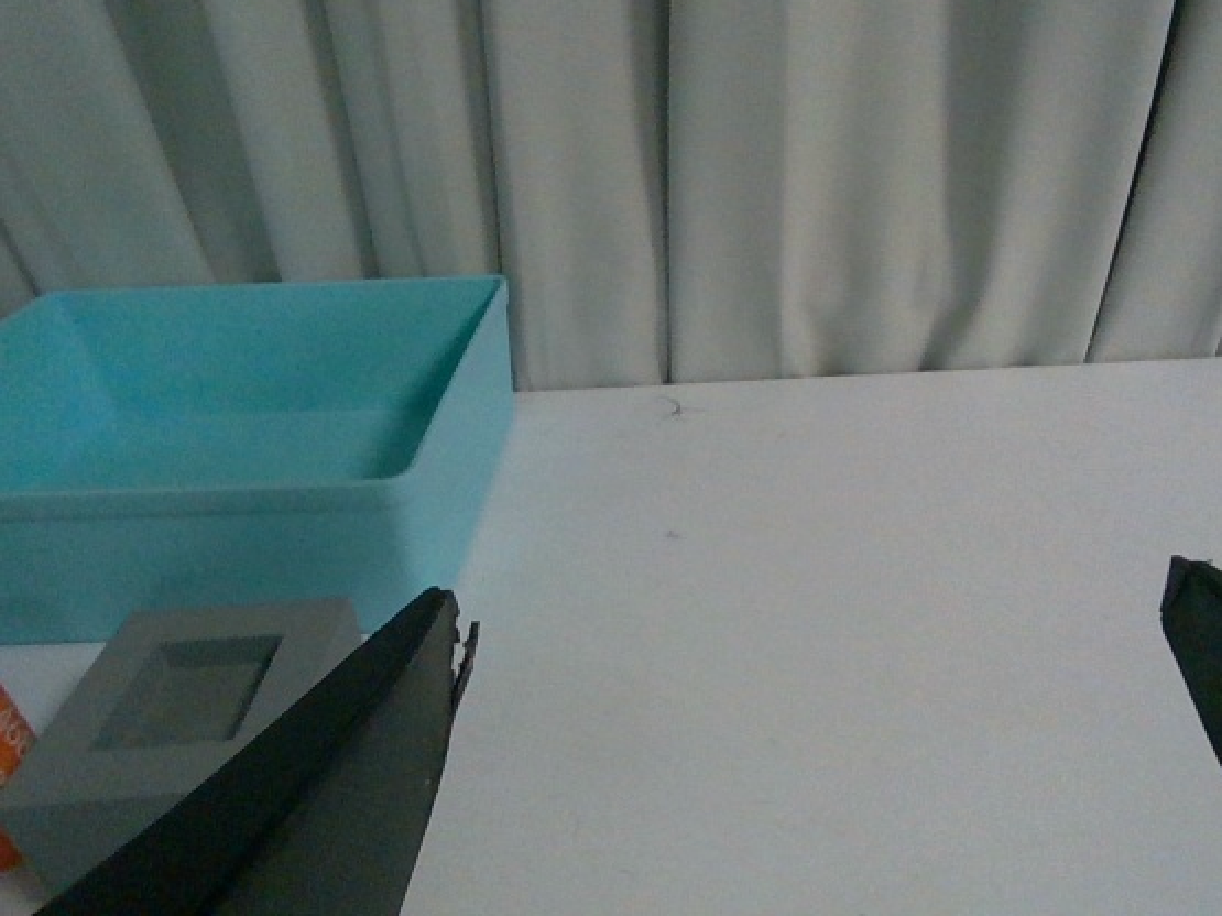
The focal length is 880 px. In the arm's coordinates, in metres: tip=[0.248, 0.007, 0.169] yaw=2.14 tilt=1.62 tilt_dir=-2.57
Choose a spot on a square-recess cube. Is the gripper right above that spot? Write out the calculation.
Square-recess cube: pixel (186, 707)
Spot straight below the gripper: below the image
Error right in the image: about -0.218 m
Error up in the image: about 0.167 m
Image right, in the arm's axes = (cos(yaw), sin(yaw)) = (cos(2.14), sin(2.14)) = (-0.539, 0.842)
Image up, in the arm's axes = (-sin(yaw), cos(yaw)) = (-0.842, -0.539)
Move = error right * image right + error up * image up = -0.218 * (-0.539, 0.842) + 0.167 * (-0.842, -0.539) = (-0.023, -0.274) m
Goal = tip + move = (0.248, 0.007) + (-0.023, -0.274) = (0.225, -0.267) m
Length of the move = sqrt((-0.023)^2 + (-0.274)^2) = 0.275 m
Lined up (within 0.02 m)? 0.275 >= 0.02, so no
